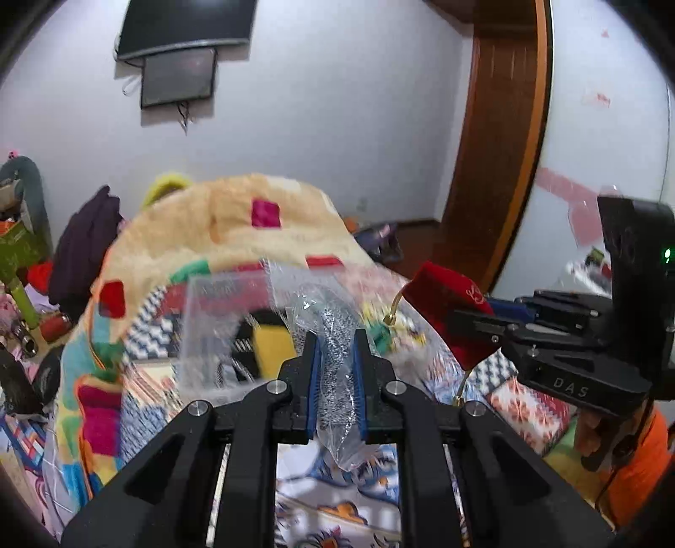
Query: Range to the surface at (x=180, y=179)?
Result: 116.4 centimetres.
Query: 200 centimetres: is the surface at (x=359, y=90) farther than that from the camera? True or false?
Result: False.
Query: How far into the scene is the surface at (x=214, y=355), counting from the camera?
Result: 27.0 centimetres.
Query: I'm checking: the surface at (x=230, y=174) further than 100 centimetres from the camera? True or false?
Result: True.
Query: Work out how far the surface at (x=359, y=90) is from the surface at (x=360, y=103).
Result: 9.6 centimetres.
Query: Where along the depth axis is the surface at (x=338, y=267), counting from the camera?
Result: 60.4 centimetres.
